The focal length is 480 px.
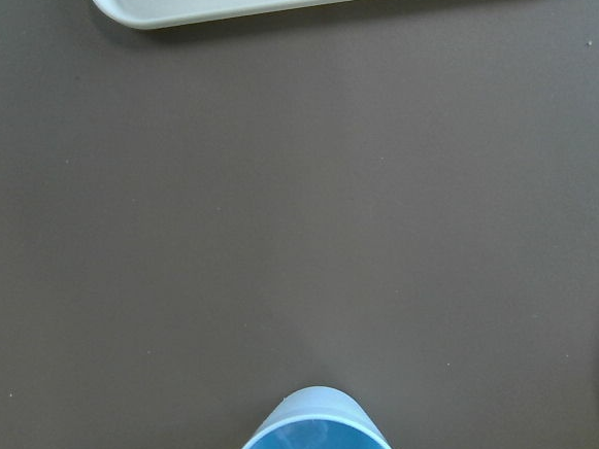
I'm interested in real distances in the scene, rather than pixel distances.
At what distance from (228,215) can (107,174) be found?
0.074 metres

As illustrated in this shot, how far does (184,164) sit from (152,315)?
0.290ft

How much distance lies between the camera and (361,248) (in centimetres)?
26.8

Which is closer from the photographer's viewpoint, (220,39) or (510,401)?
(510,401)

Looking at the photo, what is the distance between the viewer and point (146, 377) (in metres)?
0.269

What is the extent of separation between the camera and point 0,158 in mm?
281

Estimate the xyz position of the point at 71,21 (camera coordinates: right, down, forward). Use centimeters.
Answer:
(-13.5, -12.1, 28.5)

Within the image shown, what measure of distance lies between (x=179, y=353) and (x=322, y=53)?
0.624 ft

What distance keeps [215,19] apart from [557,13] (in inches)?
7.72

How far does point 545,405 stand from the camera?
0.258 meters

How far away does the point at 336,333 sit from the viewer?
266 millimetres

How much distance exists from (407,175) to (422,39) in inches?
3.13

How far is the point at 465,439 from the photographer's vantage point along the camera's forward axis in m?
0.258

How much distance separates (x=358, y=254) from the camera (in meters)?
0.268

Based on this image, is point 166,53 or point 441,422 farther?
point 166,53

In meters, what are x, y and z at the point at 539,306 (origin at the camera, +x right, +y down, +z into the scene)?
(0.133, 0.045, 0.261)

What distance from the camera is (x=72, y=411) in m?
0.269

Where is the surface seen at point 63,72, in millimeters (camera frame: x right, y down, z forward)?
(-139, -90, 283)

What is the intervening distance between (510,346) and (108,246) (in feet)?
0.764

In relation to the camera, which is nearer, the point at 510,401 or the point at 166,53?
the point at 510,401

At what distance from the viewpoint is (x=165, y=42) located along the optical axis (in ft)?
0.923
